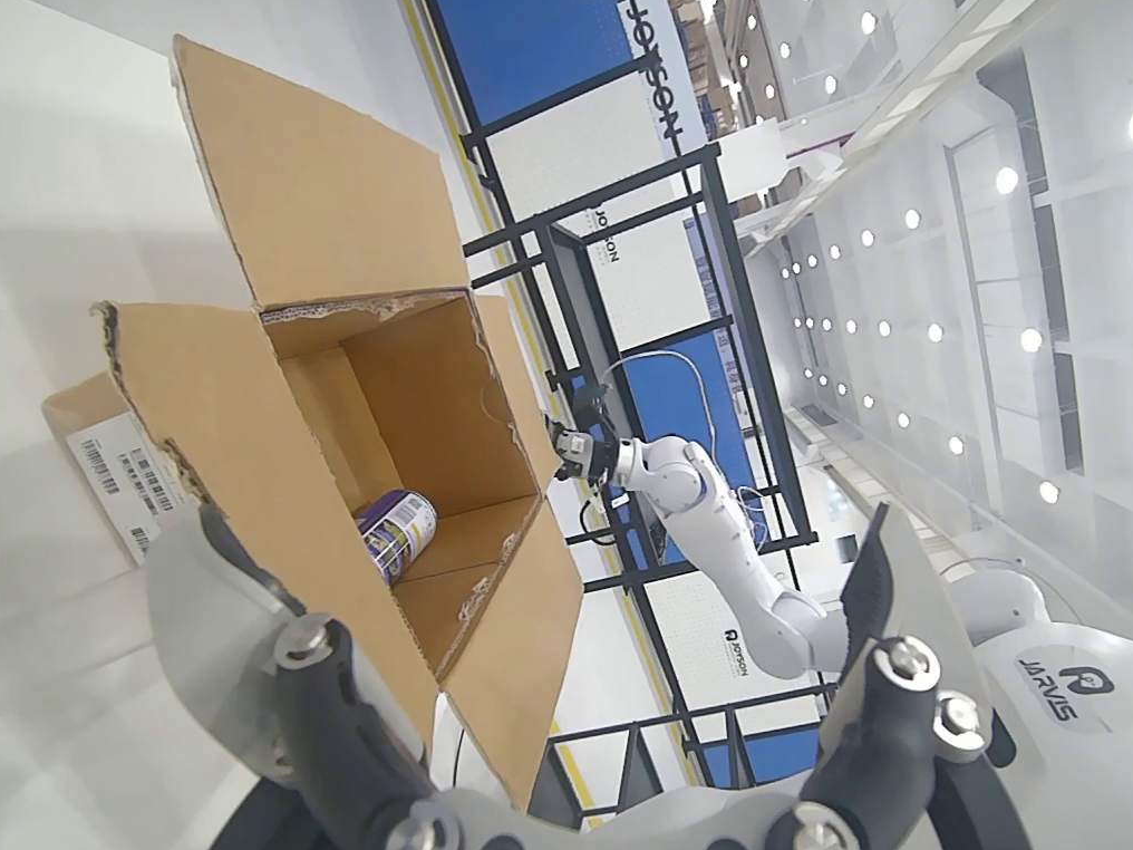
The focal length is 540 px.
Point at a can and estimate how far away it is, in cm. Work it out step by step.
Position in the image: (395, 533)
Edges: (380, 498), (417, 556)
Span in the image = sqrt((417 - 380)**2 + (556 - 498)**2) = 69 px
Actual span ~ 6.4 cm
Depth = focal length * actual span / span in the image = 540 * 6.4 / 69 = 50.1 cm
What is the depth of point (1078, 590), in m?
4.348
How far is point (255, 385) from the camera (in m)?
0.222
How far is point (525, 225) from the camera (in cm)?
102.8
